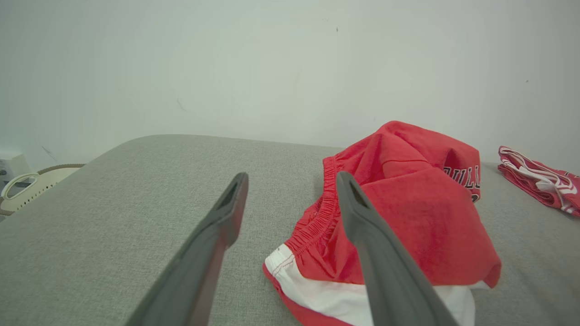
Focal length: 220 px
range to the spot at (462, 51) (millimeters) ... 522
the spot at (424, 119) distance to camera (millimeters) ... 597
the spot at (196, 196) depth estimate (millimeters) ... 273
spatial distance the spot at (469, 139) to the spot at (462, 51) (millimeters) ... 249
